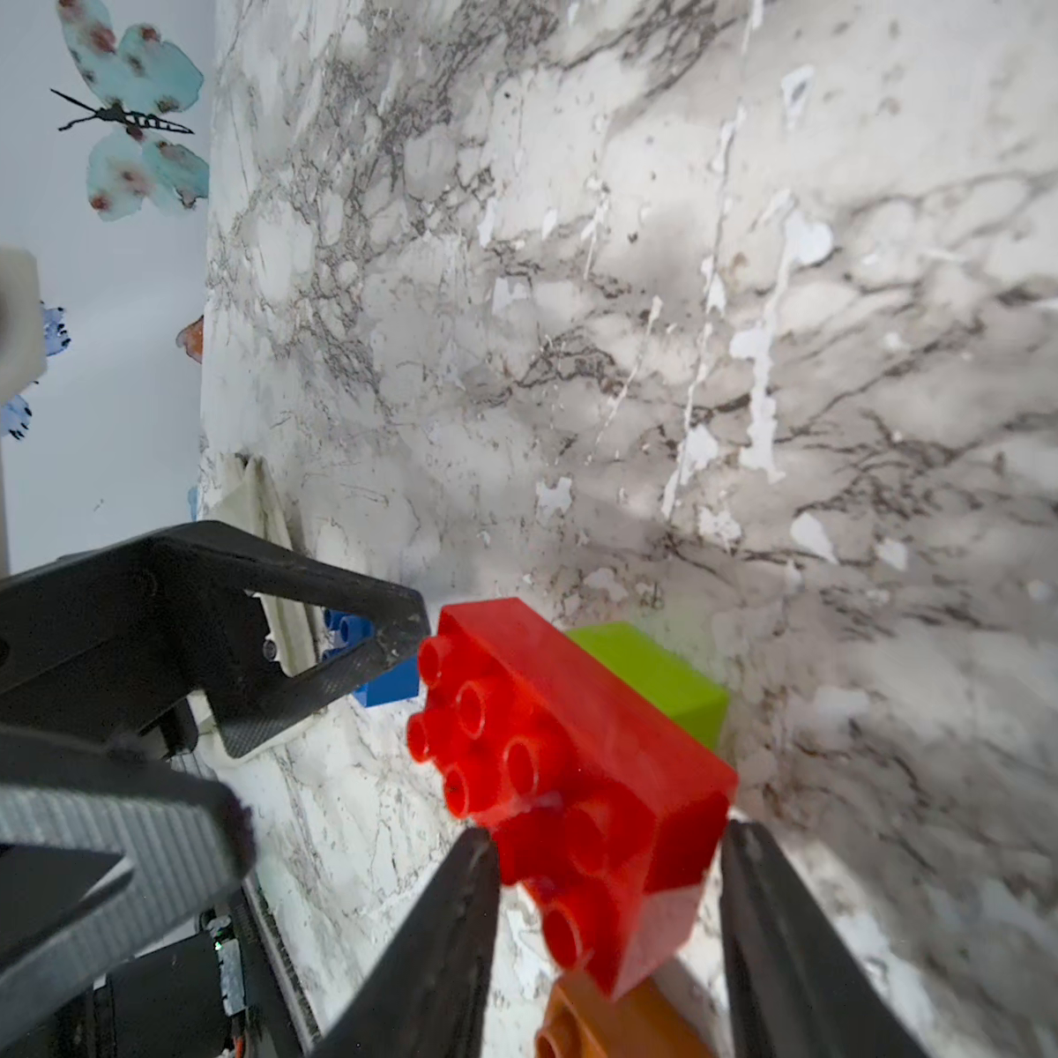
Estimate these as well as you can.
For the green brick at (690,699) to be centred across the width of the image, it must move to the left.
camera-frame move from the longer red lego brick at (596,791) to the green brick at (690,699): 0.7 in right, 0.2 in up and 1.1 in forward
